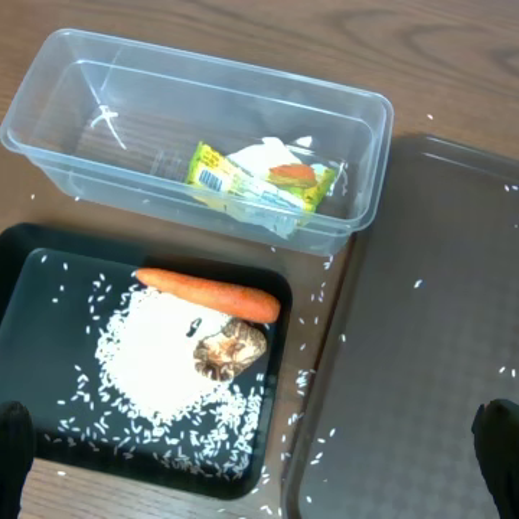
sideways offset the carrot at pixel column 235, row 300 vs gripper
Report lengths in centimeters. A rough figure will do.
2 cm left

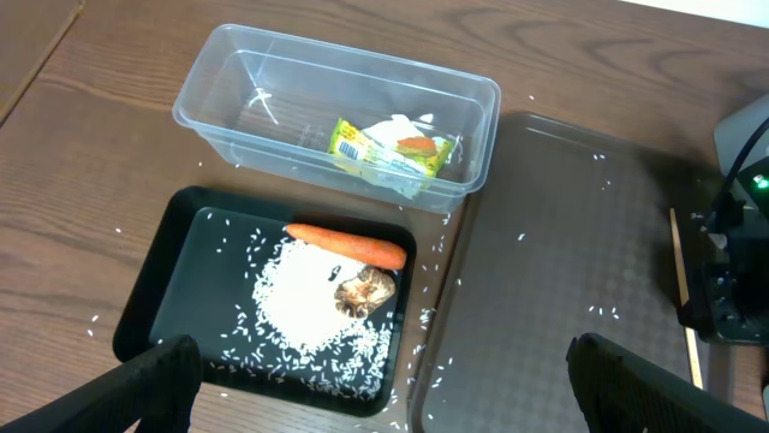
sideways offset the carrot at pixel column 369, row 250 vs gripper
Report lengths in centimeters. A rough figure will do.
2 cm left

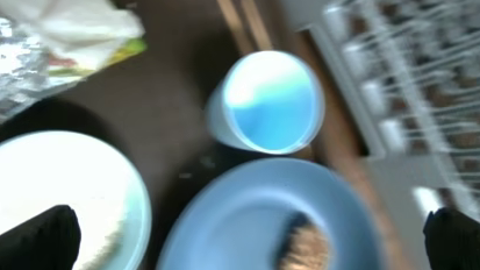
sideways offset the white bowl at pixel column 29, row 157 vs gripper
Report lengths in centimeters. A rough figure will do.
15 cm left

